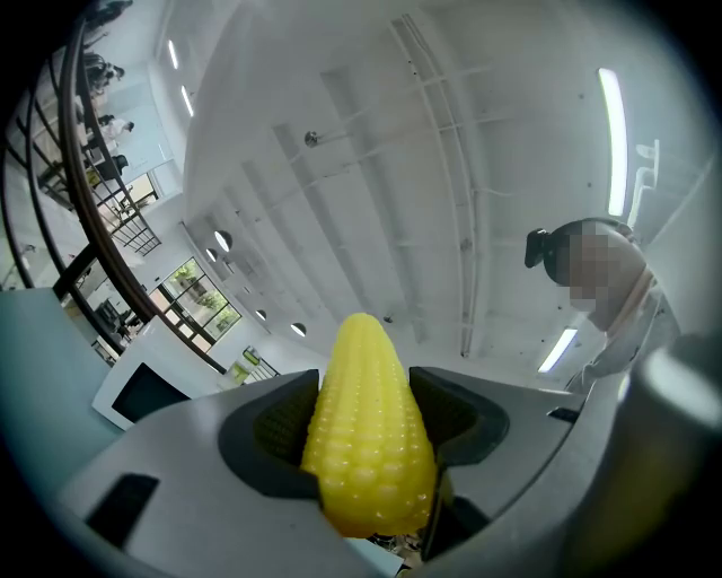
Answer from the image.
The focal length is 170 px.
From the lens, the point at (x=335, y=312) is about 5.49 metres away.
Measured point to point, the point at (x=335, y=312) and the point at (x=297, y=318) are 2.11 metres apart.
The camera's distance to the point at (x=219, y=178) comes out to 3.43 metres.
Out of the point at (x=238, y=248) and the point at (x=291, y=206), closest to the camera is the point at (x=291, y=206).
